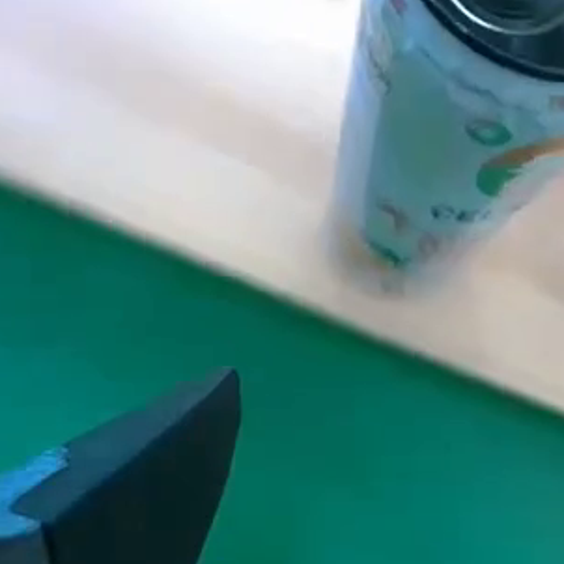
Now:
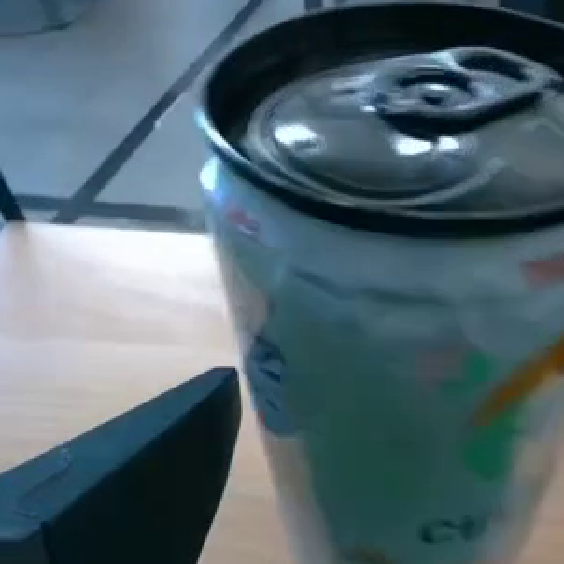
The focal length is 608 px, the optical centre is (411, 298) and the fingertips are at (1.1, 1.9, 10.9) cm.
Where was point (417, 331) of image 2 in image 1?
[476, 107]
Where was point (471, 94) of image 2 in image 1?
out of view
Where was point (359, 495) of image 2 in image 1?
[395, 174]
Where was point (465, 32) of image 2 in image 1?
out of view
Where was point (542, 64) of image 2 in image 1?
out of view
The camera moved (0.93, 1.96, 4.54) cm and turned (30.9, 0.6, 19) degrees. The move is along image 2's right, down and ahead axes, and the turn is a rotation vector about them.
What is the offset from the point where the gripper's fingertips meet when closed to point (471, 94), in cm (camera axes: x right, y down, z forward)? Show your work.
Match in image 1: out of view, so can't triangulate
Depth by eye ≈ 11.0 cm
Right of the camera = (x - centre x) · depth / focal length = (471 - 411) · 11.0 / 608 = 1.1 cm
Down from the camera = (y - centre y) · depth / focal length = (94 - 298) · 11.0 / 608 = -3.7 cm
From the fingertips = (right, down, depth) - fingertips = (1.1, -3.7, 11.0) - (1.1, 1.9, 10.9) = (0.0, -5.6, 0.1) cm
Between the fingers? no
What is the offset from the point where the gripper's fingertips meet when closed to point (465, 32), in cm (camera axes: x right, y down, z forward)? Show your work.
Match in image 1: out of view, so can't triangulate
Depth by eye ≈ 12.8 cm
Right of the camera = (x - centre x) · depth / focal length = (465 - 411) · 12.8 / 608 = 1.1 cm
Down from the camera = (y - centre y) · depth / focal length = (32 - 298) · 12.8 / 608 = -5.6 cm
From the fingertips = (right, down, depth) - fingertips = (1.1, -5.6, 12.8) - (1.1, 1.9, 10.9) = (0.0, -7.5, 1.9) cm
Between the fingers? no
